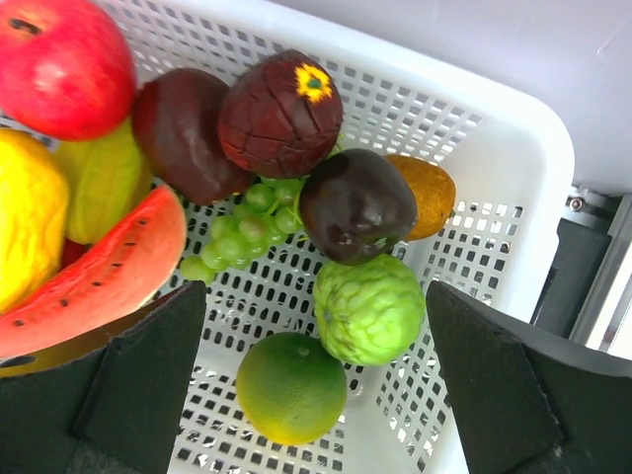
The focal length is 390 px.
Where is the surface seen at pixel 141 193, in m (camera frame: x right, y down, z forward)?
(-0.126, -0.034, 0.272)

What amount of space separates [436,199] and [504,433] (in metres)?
0.18

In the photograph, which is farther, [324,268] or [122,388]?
[324,268]

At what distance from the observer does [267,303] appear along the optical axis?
304 millimetres

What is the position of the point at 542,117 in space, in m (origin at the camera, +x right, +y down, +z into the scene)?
(0.110, -0.062, 0.190)

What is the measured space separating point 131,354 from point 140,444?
25 millimetres

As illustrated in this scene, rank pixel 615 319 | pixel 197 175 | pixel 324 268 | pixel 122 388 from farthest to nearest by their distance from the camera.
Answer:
pixel 615 319, pixel 324 268, pixel 197 175, pixel 122 388

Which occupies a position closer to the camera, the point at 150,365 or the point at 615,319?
the point at 150,365

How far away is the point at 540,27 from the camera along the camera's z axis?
0.502 ft

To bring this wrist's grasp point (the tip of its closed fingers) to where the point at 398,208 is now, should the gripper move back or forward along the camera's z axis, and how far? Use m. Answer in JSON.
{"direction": "forward", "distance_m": 0.055}

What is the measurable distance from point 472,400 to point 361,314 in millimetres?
120

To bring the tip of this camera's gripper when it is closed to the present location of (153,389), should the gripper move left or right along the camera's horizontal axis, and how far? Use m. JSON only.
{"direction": "left", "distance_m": 0.043}

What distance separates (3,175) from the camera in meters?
0.21

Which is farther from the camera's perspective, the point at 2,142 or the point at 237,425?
the point at 237,425

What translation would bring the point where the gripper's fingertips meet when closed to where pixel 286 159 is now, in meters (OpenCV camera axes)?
(-0.015, -0.062, 0.052)

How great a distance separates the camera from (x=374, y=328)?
0.738 feet

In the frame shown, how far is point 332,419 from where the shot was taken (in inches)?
9.52

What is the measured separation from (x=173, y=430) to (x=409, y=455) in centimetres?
17.1

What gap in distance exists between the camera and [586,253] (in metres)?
0.31

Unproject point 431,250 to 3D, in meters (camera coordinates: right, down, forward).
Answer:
(0.081, 0.007, 0.281)

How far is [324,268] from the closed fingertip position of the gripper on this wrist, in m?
0.10

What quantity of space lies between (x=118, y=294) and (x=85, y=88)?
0.441ft

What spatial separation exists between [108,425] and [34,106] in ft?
0.64

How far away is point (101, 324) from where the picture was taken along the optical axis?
0.27 m

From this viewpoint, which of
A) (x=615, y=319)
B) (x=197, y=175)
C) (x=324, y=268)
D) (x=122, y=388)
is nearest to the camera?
(x=122, y=388)

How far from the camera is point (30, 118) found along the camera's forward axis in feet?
0.68

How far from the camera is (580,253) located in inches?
12.14
